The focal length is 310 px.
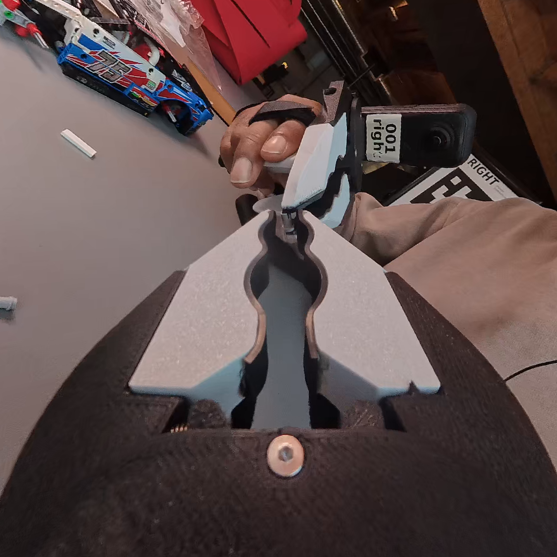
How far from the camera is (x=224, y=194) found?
16.30 inches

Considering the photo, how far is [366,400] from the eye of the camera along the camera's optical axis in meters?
0.067

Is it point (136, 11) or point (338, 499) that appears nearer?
point (338, 499)

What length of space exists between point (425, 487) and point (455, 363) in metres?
0.030

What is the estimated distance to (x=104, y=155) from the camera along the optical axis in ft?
0.830

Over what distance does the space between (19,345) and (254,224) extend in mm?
111

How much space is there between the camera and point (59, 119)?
0.233 metres

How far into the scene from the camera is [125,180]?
0.257 metres

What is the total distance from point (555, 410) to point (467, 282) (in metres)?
0.131

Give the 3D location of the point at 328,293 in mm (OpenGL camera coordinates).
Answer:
(14, -3, -88)

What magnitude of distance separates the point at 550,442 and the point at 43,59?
49.1cm

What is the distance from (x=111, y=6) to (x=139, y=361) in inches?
16.96

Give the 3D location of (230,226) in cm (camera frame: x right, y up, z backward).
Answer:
(-5.6, 6.5, -36.8)

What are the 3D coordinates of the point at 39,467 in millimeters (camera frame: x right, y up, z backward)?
(-39, -30, -57)

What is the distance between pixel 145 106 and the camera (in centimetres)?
34.3

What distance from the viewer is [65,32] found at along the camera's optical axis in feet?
0.893

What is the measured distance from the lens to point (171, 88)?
1.144 feet

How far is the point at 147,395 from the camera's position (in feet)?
0.220

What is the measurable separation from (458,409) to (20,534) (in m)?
0.074

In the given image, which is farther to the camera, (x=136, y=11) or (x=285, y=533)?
(x=136, y=11)
